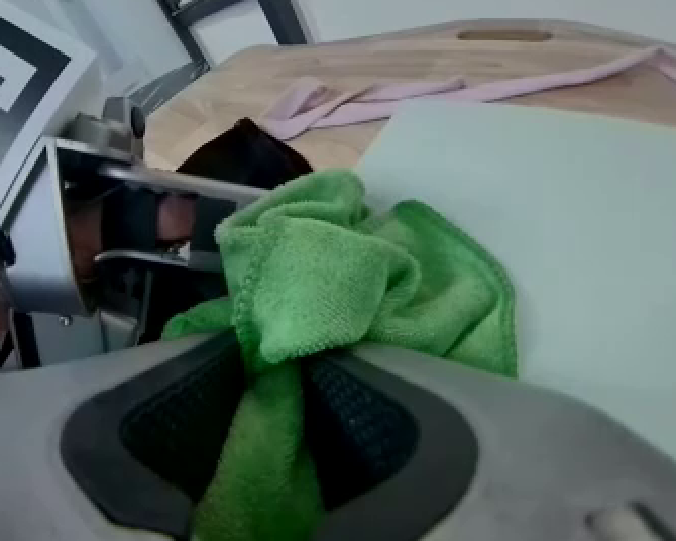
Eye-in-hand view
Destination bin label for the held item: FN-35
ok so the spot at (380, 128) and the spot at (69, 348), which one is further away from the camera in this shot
The spot at (380, 128), it's more distant.

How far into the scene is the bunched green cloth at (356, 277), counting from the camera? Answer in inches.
Somewhere near 4.1 inches.

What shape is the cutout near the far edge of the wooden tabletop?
It is a long, narrow slot with rounded ends.

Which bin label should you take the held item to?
You should take it to the bin labelled FN-35.

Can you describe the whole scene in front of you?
A green cloth is pinched between the dark pads of your gripper above a wooden table. A pale, flat sheet lies on the right side of the table, with a long pink strip of fabric behind it. On the left there is another metallic mechanical device, next to part of a black-and-white pattern.

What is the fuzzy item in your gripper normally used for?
Wiping and cleaning surfaces

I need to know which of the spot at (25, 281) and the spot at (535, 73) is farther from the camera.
Looks like the spot at (535, 73).

